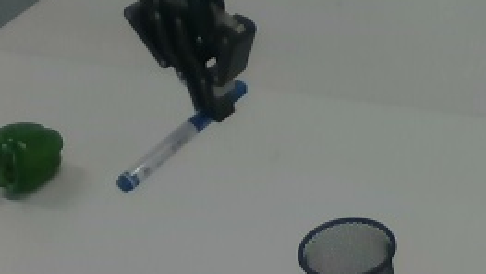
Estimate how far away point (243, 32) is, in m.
0.853
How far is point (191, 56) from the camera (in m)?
0.886
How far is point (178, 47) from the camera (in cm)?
90.3
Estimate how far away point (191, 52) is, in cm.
88.3
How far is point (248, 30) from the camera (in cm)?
85.6
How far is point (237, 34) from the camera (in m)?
0.850
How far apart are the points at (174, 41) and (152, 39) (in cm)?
3.1
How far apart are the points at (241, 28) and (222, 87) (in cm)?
7.4
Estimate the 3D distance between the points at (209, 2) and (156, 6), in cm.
5.6
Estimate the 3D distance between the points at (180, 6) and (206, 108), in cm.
10.7
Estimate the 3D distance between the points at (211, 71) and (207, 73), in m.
0.005
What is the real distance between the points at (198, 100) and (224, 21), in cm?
10.3
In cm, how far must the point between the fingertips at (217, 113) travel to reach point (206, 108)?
1.1
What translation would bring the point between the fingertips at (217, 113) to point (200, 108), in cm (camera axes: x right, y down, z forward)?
-1.4, -0.4, -0.4
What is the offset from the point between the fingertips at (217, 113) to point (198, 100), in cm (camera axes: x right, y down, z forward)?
-1.5, -1.1, -0.8
